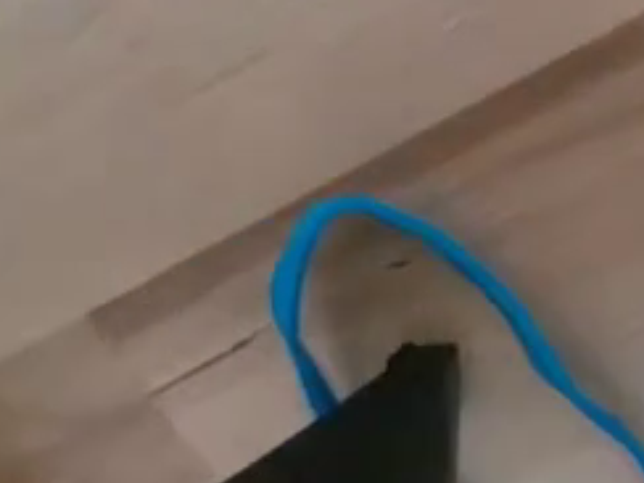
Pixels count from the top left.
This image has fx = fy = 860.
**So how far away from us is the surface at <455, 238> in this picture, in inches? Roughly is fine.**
The camera is 4 inches from the surface at <455, 238>.

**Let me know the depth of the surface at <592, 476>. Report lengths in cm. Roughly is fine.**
The camera is 10 centimetres from the surface at <592, 476>.

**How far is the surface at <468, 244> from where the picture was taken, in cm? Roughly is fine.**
Roughly 9 centimetres from the viewpoint.

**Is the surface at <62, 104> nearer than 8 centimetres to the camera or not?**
no

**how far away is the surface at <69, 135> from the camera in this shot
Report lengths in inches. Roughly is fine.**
Roughly 4 inches from the viewpoint.

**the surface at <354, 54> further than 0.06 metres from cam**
yes

